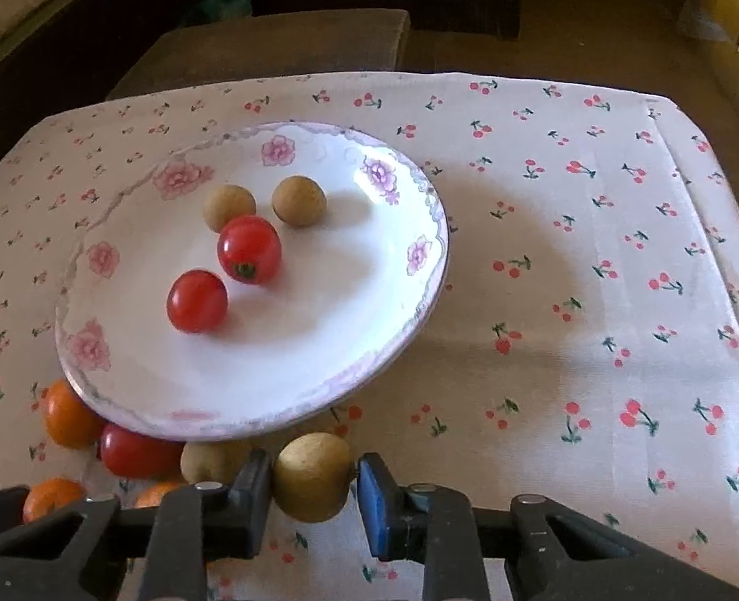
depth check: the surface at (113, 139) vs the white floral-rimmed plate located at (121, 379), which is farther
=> surface at (113, 139)
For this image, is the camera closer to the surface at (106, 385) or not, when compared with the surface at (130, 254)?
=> yes
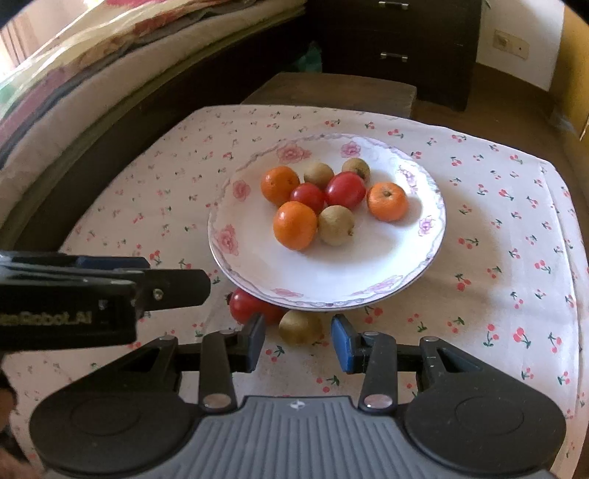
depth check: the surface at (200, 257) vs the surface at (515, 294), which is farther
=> surface at (200, 257)
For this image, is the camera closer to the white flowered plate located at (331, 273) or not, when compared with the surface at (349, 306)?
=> no
